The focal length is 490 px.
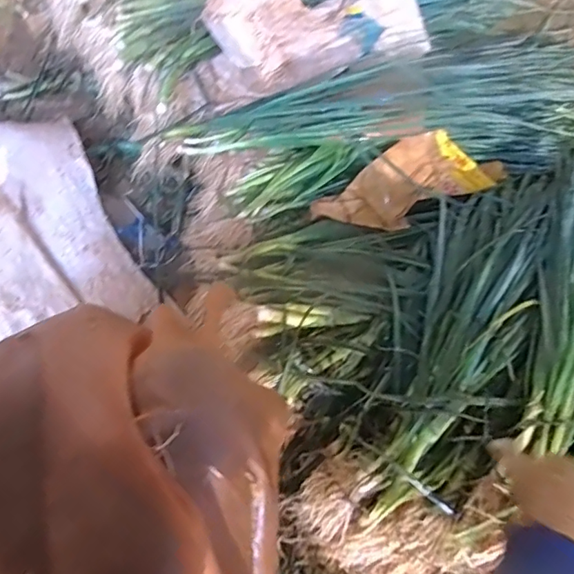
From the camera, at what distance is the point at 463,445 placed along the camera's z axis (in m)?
0.65

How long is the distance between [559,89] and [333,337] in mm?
756

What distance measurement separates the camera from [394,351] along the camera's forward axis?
0.73 metres

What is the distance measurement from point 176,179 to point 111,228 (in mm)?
158

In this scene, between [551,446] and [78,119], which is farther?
[78,119]

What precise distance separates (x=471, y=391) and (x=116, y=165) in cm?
70.9

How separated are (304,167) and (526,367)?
0.44m

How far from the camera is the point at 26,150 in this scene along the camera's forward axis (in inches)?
34.16

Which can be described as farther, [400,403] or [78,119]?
[78,119]

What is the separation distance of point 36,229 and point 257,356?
44.4 centimetres

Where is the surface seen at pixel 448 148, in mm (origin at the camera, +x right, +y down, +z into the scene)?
(281, -251, 876)

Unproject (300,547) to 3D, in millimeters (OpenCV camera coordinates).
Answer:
(11, 318, 686)

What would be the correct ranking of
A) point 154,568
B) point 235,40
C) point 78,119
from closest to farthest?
point 154,568 < point 235,40 < point 78,119

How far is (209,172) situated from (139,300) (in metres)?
0.26

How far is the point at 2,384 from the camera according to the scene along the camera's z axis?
473mm

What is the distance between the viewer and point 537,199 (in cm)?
83.8

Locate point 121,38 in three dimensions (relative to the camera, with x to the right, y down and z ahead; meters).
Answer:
(-0.306, -0.462, 0.825)

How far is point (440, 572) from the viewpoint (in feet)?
1.99

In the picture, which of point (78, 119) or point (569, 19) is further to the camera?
point (569, 19)

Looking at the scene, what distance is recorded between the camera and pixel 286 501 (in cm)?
70.2

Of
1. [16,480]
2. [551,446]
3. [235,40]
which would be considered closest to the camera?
[16,480]

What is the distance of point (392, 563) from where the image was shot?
24.99 inches

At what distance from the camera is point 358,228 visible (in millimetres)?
813
